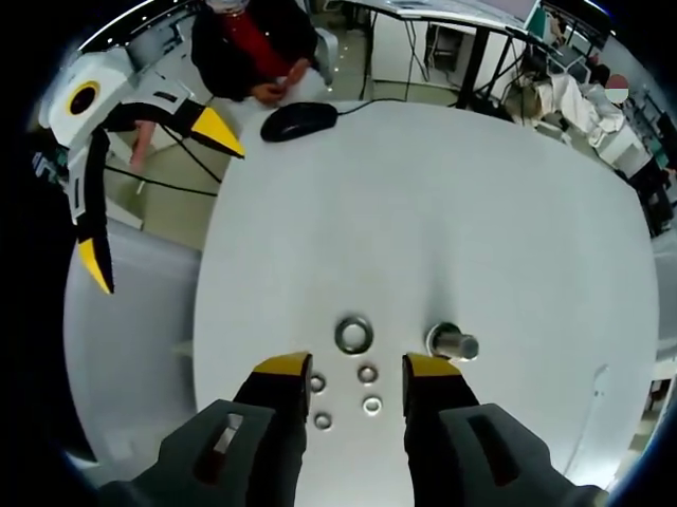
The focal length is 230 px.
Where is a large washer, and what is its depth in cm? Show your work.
Location: (353, 335)
Endpoints: (334, 334), (372, 334)
Size in pixels = 372 - 334 = 38 px
Real size: about 3.5 cm
Distance from the camera = focal length * real size / size in pixels = 230 * 3.5 / 38 = 21.2 cm
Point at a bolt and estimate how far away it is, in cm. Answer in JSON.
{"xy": [453, 341], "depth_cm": 13.8}
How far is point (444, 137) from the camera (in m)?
0.255
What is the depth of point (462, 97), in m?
0.478
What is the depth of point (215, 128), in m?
0.117
